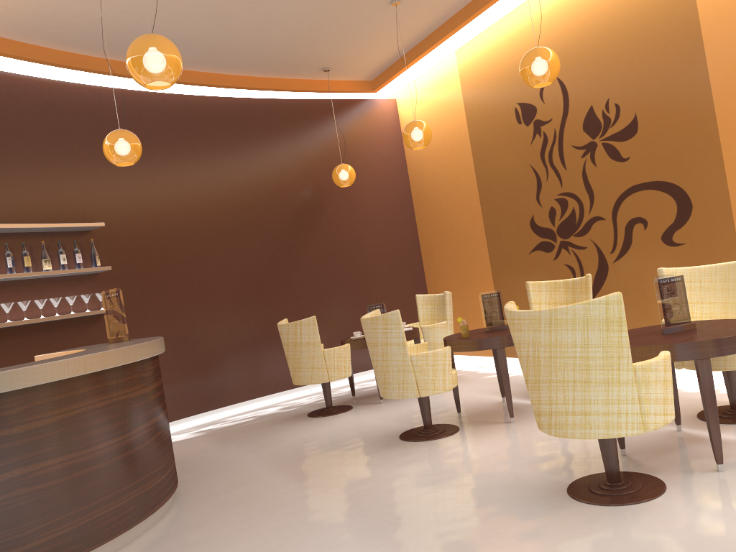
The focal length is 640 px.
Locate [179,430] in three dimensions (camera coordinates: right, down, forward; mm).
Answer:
(-2041, 1675, 6895)

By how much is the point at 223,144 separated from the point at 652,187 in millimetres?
4855

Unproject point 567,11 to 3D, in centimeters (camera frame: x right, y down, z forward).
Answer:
(192, -254, 614)

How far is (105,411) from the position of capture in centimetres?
354

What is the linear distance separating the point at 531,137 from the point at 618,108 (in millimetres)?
1160

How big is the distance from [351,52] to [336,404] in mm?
4118

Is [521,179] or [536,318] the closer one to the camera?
[536,318]

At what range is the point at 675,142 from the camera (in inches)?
209

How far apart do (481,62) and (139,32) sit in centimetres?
372

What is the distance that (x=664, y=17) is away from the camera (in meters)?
5.25

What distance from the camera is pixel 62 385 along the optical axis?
333cm

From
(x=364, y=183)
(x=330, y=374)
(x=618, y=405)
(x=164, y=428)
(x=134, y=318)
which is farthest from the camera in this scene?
(x=364, y=183)

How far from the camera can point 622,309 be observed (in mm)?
2871

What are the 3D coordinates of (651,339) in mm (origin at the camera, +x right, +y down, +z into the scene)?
(1570, 352, 3529)

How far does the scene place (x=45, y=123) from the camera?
6342mm

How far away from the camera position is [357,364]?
27.8 ft

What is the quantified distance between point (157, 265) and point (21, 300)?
148cm

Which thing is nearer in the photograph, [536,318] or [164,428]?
[536,318]

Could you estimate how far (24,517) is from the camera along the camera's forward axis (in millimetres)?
3091

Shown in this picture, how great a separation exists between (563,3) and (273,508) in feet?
17.3

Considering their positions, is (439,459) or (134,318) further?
(134,318)

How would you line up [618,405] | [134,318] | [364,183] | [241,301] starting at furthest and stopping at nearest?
[364,183] → [241,301] → [134,318] → [618,405]

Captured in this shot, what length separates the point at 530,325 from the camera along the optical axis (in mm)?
3081
